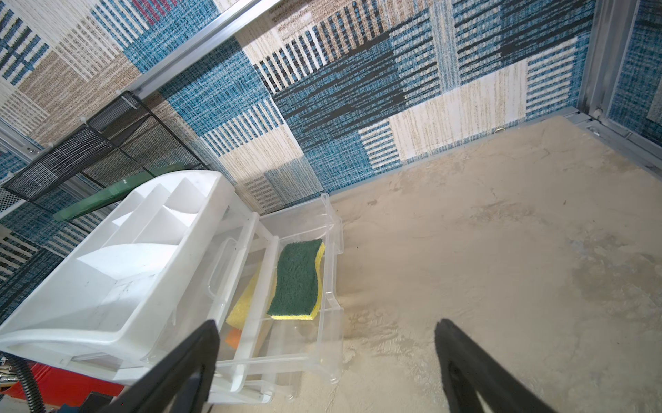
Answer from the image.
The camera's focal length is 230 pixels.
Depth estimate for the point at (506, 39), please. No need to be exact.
Around 40 centimetres
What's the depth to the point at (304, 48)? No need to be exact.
Around 43 centimetres
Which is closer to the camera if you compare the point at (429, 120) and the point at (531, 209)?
The point at (531, 209)
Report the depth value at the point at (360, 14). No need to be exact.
Around 40 centimetres
